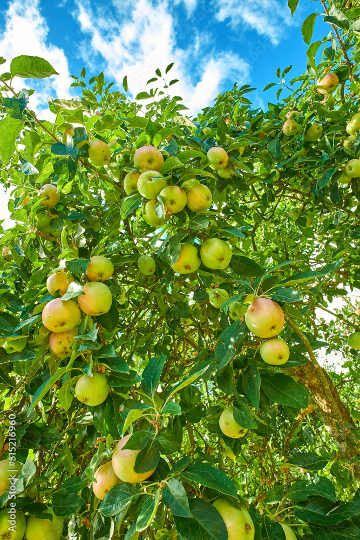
depth margin the surface at (105, 425) over the green leaf at (210, 479) ... 5.3 inches
depth margin the surface at (22, 436) over the unripe apple at (127, 463) ... 6.6 inches
3D distance between the surface at (105, 425) and the unripe apple at (127, 463) ... 4.1 inches
estimated depth of the surface at (231, 339) ... 24.9 inches
